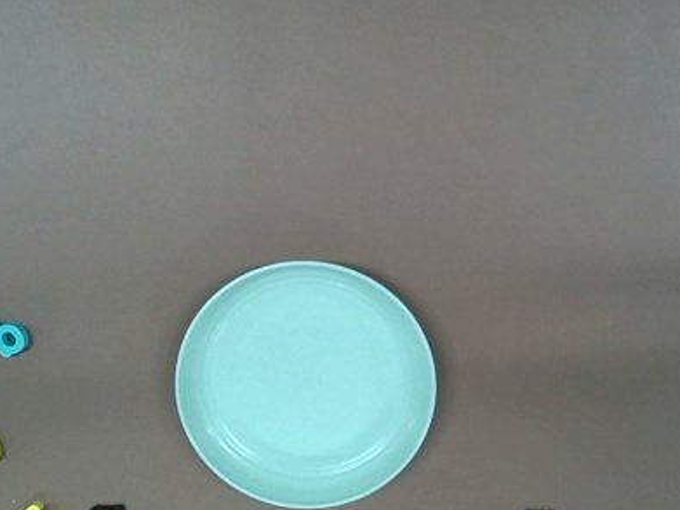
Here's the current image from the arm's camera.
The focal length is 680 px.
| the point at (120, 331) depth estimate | 0.54 m |
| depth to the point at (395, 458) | 0.52 m |
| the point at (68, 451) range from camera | 0.56 m |
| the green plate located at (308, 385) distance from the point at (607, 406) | 0.24 m |
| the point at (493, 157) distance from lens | 0.50 m |
